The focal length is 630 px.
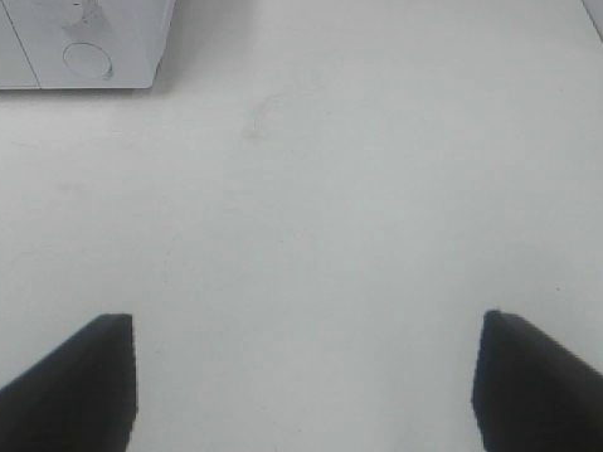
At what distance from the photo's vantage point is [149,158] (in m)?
0.49

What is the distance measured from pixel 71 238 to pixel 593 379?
1.348ft

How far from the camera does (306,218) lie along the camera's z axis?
0.46 metres

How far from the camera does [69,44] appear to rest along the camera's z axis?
0.48m

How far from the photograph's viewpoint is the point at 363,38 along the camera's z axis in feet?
1.90

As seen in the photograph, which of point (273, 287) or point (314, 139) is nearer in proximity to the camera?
point (273, 287)

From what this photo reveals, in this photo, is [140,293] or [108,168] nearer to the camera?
[140,293]

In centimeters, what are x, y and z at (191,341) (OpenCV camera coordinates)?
(-6.9, 7.3, 40.0)

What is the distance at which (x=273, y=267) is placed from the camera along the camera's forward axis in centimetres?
43.1

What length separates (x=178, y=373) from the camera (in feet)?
1.27

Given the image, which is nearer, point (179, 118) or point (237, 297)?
point (237, 297)

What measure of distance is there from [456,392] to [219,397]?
0.459 ft

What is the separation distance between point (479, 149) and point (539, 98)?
84 millimetres

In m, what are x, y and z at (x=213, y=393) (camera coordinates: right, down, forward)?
(-0.052, 0.099, 0.381)

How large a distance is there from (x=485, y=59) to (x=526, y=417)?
51.0 centimetres

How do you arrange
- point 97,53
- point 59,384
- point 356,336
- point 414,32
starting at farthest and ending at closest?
point 414,32
point 97,53
point 356,336
point 59,384

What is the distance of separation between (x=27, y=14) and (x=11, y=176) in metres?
0.12

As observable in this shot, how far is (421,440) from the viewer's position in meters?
0.36

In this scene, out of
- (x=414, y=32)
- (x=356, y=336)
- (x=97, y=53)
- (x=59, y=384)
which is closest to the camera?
(x=59, y=384)

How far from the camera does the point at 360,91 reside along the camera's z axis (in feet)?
1.76

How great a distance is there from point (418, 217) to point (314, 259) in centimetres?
8.4

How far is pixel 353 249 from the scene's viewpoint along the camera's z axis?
17.25 inches

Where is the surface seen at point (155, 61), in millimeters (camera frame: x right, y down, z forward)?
(-121, -137, 518)
